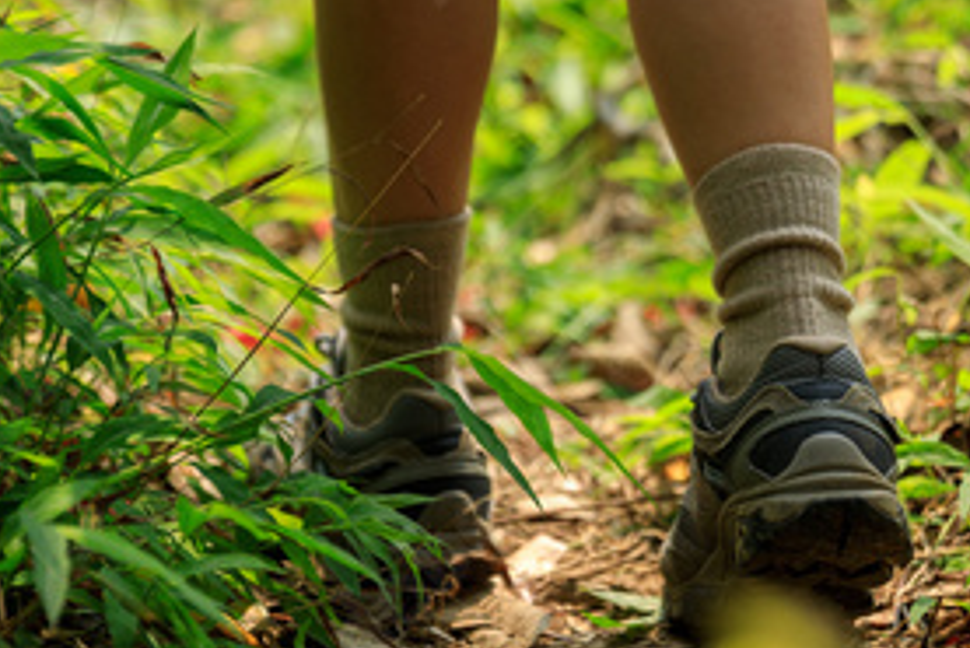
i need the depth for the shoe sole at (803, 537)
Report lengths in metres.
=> It's about 0.934 m away.
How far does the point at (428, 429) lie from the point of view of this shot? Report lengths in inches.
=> Looks like 44.0 in.
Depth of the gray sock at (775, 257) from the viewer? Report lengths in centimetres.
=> Close to 99.1 cm.
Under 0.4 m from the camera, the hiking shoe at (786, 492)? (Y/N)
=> N
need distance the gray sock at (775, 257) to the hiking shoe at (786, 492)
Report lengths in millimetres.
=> My estimate is 124 mm.
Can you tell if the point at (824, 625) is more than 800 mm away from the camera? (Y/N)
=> Y
